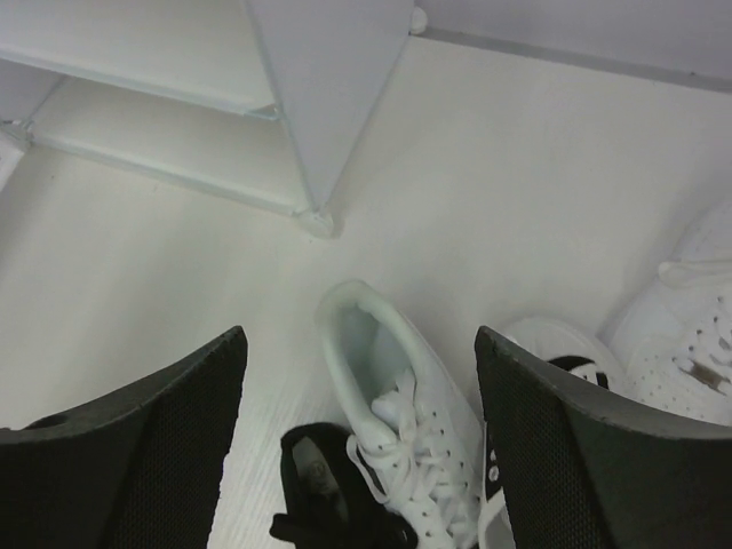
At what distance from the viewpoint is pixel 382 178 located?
468mm

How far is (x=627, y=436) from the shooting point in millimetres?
61

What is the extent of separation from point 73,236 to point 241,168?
20.2 cm

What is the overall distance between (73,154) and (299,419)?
421 millimetres

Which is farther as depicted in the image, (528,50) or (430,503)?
(528,50)

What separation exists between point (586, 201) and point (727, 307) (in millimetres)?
163

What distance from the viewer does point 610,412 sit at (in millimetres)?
77

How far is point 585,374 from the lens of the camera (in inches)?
12.00

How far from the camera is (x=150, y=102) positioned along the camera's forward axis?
530 millimetres

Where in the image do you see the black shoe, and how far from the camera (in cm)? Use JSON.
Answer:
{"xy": [326, 493], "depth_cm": 32.7}

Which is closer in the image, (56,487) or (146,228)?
(56,487)

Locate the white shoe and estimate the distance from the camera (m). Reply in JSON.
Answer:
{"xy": [400, 400], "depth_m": 0.281}

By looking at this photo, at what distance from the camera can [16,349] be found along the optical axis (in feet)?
1.465

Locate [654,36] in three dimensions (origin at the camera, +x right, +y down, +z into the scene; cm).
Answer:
(30.3, -24.9, 46.0)

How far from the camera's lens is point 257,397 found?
15.79 inches

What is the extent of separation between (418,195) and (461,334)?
15.0 centimetres

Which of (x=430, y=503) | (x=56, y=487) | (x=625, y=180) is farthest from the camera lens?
(x=625, y=180)

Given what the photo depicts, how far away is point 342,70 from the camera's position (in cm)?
38.2

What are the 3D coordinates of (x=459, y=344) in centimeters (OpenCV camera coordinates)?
(8.5, 6.2, 39.7)
